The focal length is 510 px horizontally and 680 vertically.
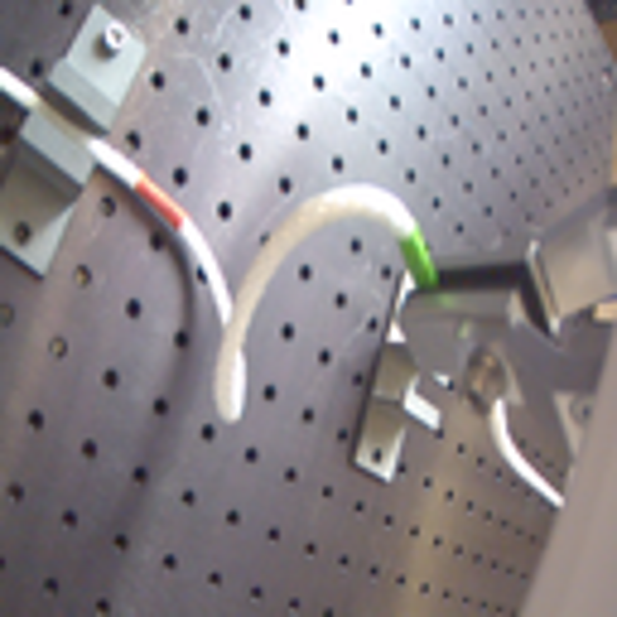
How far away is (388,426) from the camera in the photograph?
28.3cm

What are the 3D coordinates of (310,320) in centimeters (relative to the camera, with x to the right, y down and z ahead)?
(-0.1, 0.3, 25.9)

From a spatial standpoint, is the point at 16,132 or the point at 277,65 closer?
the point at 16,132

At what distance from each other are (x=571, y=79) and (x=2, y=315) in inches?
18.76

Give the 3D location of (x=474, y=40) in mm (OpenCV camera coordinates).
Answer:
(118, -149, 337)

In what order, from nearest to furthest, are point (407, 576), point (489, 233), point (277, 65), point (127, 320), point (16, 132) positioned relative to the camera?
point (16, 132) → point (127, 320) → point (277, 65) → point (407, 576) → point (489, 233)

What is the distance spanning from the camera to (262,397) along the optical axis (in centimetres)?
24.4

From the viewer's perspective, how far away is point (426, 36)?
0.308 m

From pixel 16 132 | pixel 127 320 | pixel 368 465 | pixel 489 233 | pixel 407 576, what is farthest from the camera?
pixel 489 233

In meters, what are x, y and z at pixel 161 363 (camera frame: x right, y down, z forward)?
(-0.066, 0.017, 0.215)

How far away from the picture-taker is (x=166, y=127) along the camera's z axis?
0.214m

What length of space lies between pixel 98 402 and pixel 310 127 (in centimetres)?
14.7

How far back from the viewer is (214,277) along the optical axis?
22.0 centimetres

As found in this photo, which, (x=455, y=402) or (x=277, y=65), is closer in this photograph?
(x=277, y=65)

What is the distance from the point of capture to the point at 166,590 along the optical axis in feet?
0.706

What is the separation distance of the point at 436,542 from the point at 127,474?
0.688ft

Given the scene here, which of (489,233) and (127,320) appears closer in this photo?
(127,320)

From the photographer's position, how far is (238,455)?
23.7 centimetres

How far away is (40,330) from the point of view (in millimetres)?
185

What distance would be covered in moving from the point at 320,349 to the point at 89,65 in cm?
15.3

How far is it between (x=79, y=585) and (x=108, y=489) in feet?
0.118

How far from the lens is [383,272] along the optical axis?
0.296m

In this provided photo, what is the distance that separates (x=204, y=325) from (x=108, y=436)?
5.8cm
